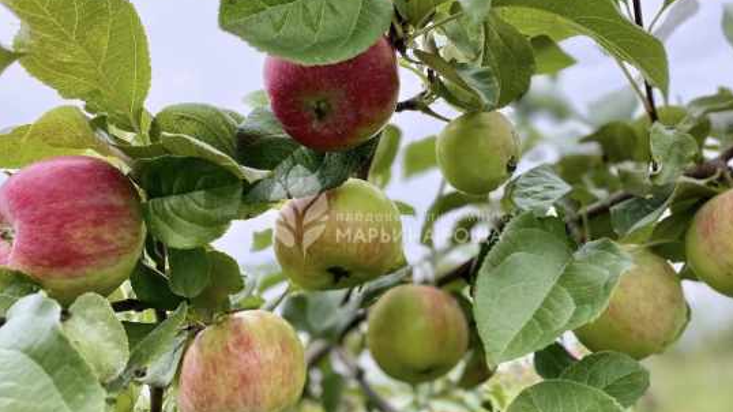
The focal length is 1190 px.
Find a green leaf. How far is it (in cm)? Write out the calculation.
Location: (541, 287)
Opposite edges: (478, 330), (609, 240)
Apparent size = √((609 − 478)² + (330 − 240)²) = 159 px
Real size ≈ 7.2 cm
Distance from the camera = focal length × real size ÷ apparent size = 1190 × 7.2 ÷ 159 = 53.9 cm
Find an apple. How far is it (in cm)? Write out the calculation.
Location: (334, 97)
Opposite edges: (273, 108), (398, 87)
Apparent size = √((398 − 273)² + (108 − 87)²) = 127 px
Real size ≈ 5.8 cm
Distance from the camera = focal length × real size ÷ apparent size = 1190 × 5.8 ÷ 127 = 54.3 cm
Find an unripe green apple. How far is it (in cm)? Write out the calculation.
Location: (339, 238)
Opposite edges: (275, 251), (401, 224)
Apparent size = √((401 − 275)² + (251 − 224)²) = 129 px
Real size ≈ 6.6 cm
Distance from the camera = focal length × real size ÷ apparent size = 1190 × 6.6 ÷ 129 = 60.9 cm
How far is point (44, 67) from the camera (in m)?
0.549
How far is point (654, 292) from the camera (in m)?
0.630
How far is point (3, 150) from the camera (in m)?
0.569
